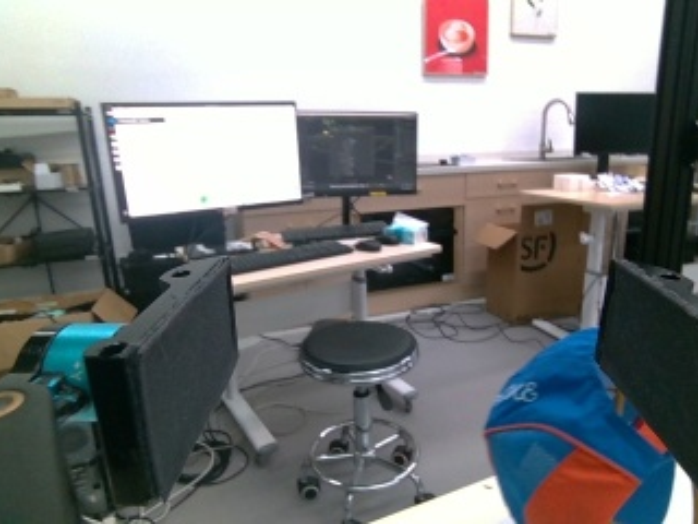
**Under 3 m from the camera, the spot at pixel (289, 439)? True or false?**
True.

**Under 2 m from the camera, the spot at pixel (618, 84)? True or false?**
False.

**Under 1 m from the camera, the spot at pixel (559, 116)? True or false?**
False.

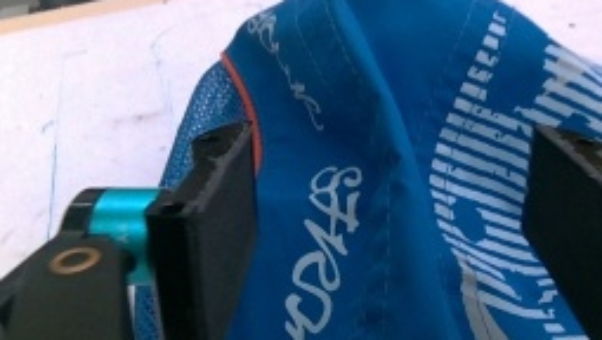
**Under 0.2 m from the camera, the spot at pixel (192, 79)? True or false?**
False.

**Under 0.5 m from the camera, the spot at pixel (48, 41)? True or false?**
True.

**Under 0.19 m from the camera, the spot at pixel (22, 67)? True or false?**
False.

